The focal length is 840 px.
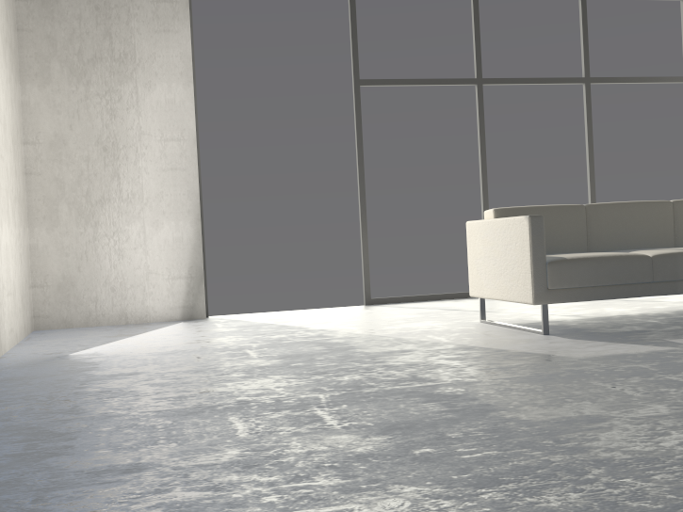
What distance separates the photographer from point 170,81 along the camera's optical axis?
6.00 metres

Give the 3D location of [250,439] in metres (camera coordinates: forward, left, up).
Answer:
(2.21, 0.24, -0.49)

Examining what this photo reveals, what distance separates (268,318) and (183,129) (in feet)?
4.94

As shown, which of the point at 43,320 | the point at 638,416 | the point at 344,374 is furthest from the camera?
the point at 43,320

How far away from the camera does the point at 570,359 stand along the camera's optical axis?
332 cm

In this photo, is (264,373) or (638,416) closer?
(638,416)

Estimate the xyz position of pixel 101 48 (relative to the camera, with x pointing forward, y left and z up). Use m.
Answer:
(5.88, 1.70, 1.47)

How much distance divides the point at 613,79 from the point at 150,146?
152 inches

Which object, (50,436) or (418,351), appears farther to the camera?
(418,351)

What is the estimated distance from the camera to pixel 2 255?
15.0 feet

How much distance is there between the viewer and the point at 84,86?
585 centimetres

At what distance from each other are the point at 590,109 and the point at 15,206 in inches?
180

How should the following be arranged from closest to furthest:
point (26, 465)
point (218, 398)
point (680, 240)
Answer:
point (26, 465) → point (218, 398) → point (680, 240)

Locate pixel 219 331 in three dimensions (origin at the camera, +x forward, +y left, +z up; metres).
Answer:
(5.08, 0.74, -0.46)

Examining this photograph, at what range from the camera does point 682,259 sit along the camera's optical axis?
4277 mm

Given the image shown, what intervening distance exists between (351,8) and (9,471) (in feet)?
17.0

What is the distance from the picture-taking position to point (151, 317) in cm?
597

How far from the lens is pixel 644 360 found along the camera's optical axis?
3.21m

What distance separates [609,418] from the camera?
88.8 inches

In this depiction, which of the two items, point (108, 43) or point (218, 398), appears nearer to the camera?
point (218, 398)

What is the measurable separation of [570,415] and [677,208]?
3.06 metres

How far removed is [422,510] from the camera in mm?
1566

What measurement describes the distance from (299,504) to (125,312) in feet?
14.9
